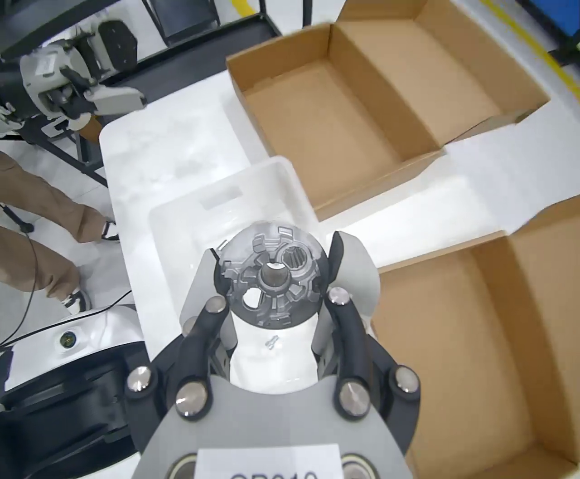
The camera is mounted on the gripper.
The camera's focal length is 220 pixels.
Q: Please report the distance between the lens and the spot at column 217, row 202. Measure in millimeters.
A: The distance from the camera to the spot at column 217, row 202 is 343 millimeters.
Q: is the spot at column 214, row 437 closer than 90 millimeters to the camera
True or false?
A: true
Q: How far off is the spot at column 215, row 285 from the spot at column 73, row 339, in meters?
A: The distance from the spot at column 73, row 339 to the spot at column 215, row 285 is 0.749 meters.
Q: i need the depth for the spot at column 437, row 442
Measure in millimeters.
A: Measured from the camera, the spot at column 437, row 442 is 275 millimeters away.
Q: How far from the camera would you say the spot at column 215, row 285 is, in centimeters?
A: The spot at column 215, row 285 appears at a camera distance of 9.8 centimeters.
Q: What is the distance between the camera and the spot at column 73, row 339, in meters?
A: The estimated depth of the spot at column 73, row 339 from the camera is 0.553 meters.
